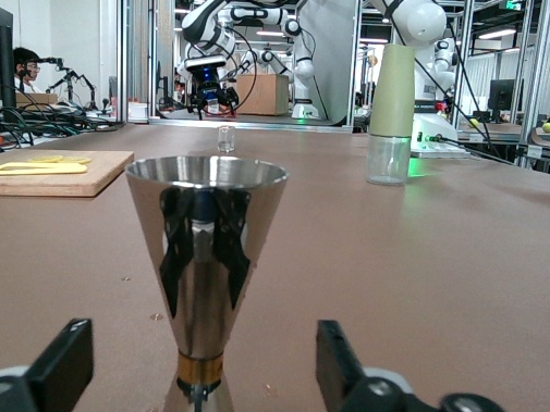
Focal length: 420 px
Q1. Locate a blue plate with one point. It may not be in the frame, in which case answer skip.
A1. skip

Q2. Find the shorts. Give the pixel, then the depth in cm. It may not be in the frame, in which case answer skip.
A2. skip

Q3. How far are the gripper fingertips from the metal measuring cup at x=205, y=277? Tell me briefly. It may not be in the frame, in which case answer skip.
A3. I'd put it at 6.1 centimetres.

